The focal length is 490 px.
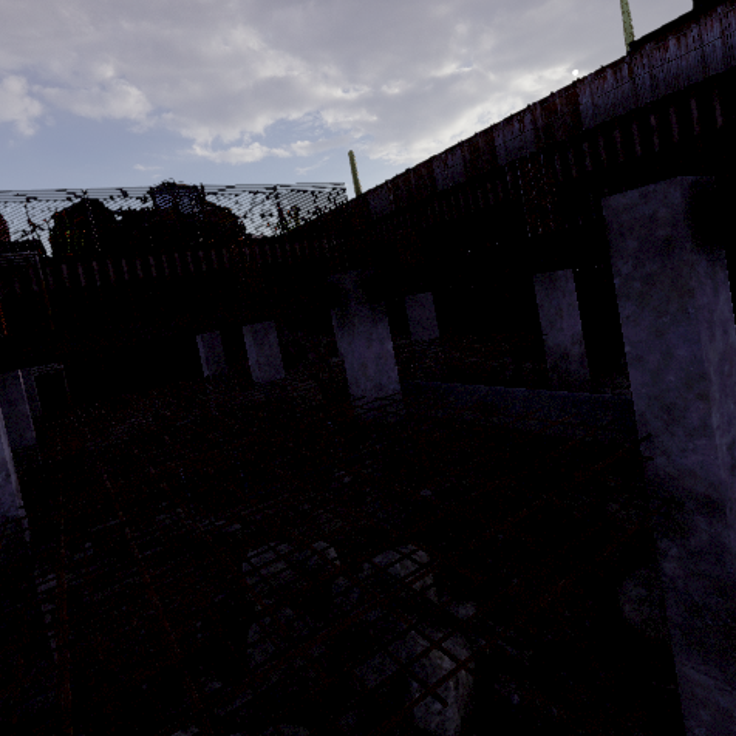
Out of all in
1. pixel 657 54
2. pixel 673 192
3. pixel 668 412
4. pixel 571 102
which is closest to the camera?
pixel 673 192

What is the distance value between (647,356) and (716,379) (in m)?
0.50

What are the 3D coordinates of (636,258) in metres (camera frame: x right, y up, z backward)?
(2.13, 0.87, -3.67)

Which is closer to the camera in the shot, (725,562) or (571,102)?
(725,562)

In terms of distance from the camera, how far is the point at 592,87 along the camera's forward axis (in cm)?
1510

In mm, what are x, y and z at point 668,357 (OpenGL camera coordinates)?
(2346, 91, -3673)

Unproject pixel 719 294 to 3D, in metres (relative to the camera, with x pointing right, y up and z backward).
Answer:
(2.74, 0.58, -3.59)

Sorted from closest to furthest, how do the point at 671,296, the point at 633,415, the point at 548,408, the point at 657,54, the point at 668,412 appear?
the point at 671,296
the point at 668,412
the point at 633,415
the point at 548,408
the point at 657,54

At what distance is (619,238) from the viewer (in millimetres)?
3746

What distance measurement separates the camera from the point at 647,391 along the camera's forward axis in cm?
390

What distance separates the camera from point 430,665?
507 cm

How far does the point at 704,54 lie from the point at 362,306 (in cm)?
1301

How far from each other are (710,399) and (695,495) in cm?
82

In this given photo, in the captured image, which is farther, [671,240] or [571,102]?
[571,102]

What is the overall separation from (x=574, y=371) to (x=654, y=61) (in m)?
10.5

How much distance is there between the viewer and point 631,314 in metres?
3.83

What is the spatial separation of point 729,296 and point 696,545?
6.56 feet

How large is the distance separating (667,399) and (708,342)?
548 millimetres

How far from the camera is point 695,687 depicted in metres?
4.26

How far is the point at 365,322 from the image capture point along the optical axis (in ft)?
25.5

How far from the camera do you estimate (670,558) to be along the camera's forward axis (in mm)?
4132

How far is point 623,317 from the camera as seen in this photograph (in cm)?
389

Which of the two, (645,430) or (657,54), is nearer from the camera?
(645,430)
